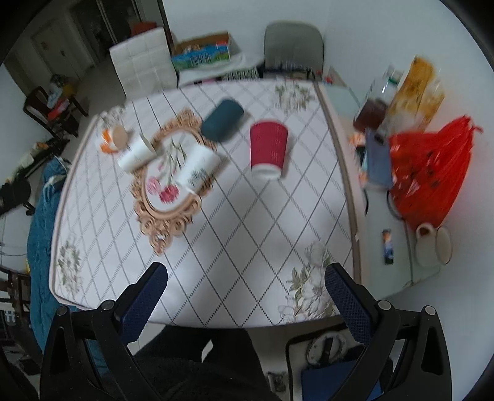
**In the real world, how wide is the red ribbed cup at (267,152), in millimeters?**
Roughly 75 millimeters.

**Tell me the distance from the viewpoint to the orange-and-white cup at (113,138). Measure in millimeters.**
Maybe 393 millimeters.

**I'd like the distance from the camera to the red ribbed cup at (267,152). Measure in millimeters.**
347 millimeters or so.

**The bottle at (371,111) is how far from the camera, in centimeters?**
It's roughly 37.1 centimeters from the lens.

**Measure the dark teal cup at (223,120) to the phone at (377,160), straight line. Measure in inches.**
It's about 14.3 inches.

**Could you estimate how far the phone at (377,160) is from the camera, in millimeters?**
The phone at (377,160) sits about 336 millimeters away.

